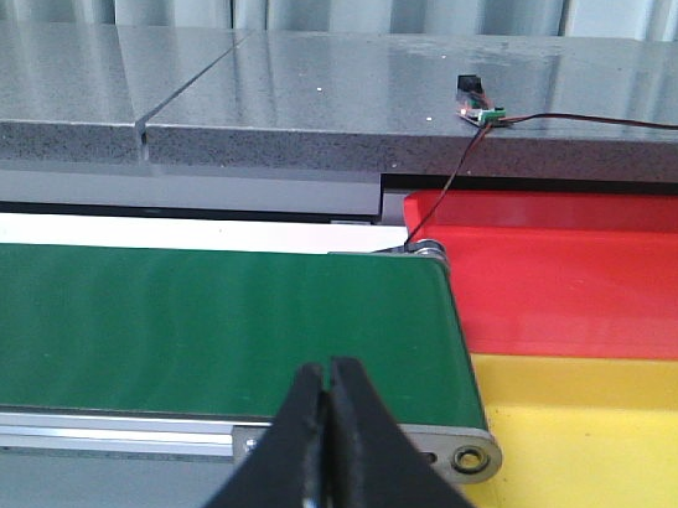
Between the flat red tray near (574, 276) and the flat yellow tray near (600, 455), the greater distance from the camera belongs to the flat red tray.
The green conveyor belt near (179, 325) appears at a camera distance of 32.2 centimetres.
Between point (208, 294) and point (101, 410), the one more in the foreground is point (101, 410).
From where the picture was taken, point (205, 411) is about 26.8 centimetres away.
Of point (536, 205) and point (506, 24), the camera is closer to point (536, 205).
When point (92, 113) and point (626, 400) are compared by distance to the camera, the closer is point (626, 400).
